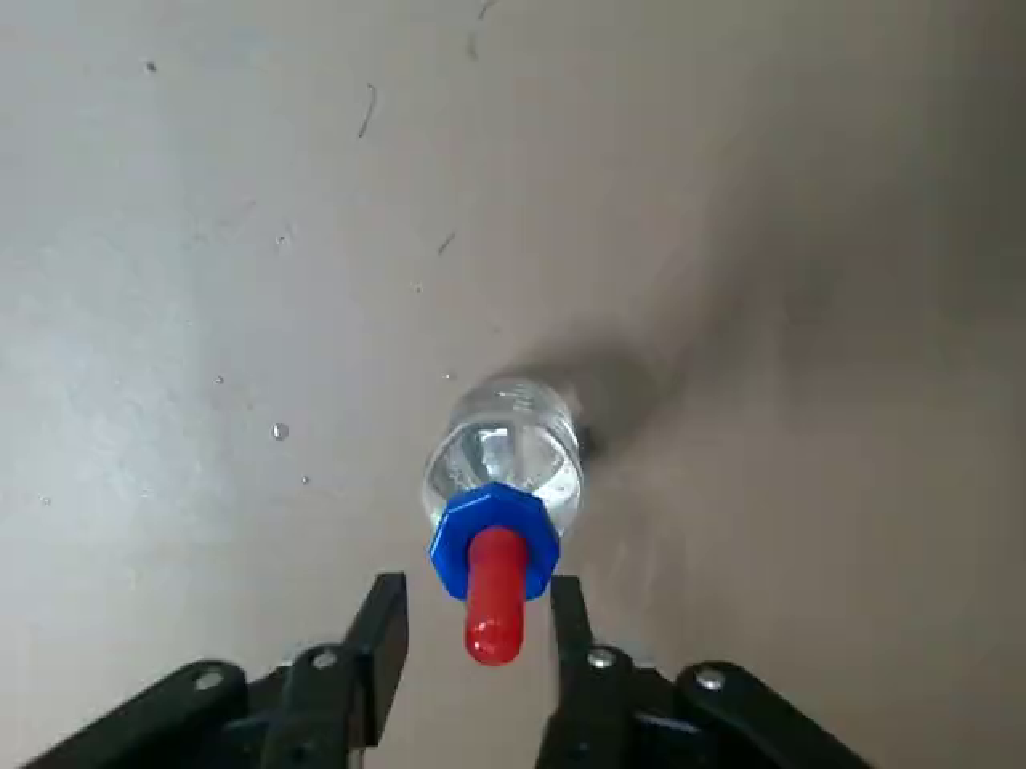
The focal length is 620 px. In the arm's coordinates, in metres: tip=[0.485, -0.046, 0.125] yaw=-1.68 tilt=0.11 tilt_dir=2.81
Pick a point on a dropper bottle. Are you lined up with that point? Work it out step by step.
Dropper bottle: pixel (499, 489)
Going straight down, the gripper lands at: (481, 604)
Error right in the picture ≈ 0.004 m
Error up in the picture ≈ 0.022 m
Picture right, in the arm's axes = (cos(yaw), sin(yaw)) = (cos(-1.68), sin(-1.68)) = (-0.109, -0.994)
Picture up, in the arm's axes = (-sin(yaw), cos(yaw)) = (0.994, -0.109)
Move = error right × picture right + error up × picture up = 0.004 × (-0.109, -0.994) + 0.022 × (0.994, -0.109) = (0.021, -0.006) m
New position = tip + move = (0.485, -0.046) + (0.021, -0.006) = (0.506, -0.052) m
Distance to move = √(0.021² + (-0.006)²) = 0.022 m
Lined up (within 0.02 m)? 0.022 ≥ 0.02, so no
